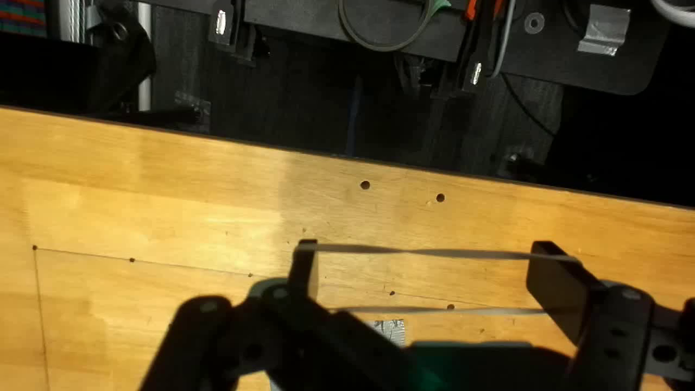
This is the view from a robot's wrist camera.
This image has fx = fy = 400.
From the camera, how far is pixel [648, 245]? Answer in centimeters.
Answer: 43
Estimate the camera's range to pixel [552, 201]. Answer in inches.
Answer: 17
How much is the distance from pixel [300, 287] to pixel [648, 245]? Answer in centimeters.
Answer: 46
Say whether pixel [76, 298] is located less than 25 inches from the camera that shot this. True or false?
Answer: true
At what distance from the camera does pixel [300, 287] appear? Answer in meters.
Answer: 0.12
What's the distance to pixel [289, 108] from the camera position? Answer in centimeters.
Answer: 111
